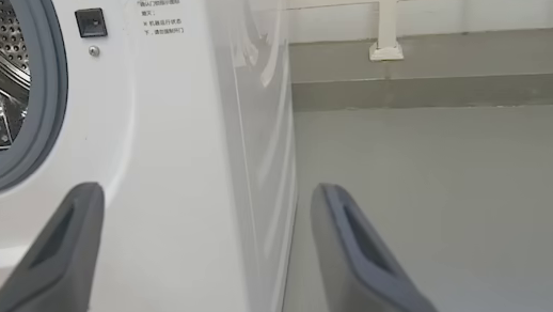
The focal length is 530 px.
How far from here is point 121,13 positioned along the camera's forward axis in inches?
13.65

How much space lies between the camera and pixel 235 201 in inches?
16.72

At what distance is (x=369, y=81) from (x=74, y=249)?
106.1cm

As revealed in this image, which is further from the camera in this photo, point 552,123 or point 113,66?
point 552,123

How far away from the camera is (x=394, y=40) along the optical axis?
1166 mm

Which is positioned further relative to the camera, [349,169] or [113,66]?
[349,169]

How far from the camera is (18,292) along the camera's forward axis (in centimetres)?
7.0

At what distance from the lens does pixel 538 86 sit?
110.9cm

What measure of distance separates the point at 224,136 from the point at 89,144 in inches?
4.96

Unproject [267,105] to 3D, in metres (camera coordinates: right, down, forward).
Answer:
(-0.011, -0.054, 0.567)

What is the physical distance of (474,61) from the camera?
116.0cm

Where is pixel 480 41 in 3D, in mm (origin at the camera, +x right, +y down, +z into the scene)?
(451, -259, 1241)

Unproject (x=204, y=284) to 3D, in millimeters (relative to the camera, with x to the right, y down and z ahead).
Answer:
(-65, 114, 472)

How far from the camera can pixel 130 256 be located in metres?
0.47

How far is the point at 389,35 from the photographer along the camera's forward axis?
1.16 meters

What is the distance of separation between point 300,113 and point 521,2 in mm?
538

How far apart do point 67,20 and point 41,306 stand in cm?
34.5

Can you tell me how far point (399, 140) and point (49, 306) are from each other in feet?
3.37

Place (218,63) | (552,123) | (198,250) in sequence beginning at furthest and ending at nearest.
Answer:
(552,123) > (198,250) > (218,63)

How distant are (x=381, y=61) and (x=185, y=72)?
2.846 ft

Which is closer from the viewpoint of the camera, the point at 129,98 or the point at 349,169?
the point at 129,98

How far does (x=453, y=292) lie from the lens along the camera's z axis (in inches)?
29.08

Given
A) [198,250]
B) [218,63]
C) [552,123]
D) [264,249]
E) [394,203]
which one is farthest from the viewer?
[552,123]
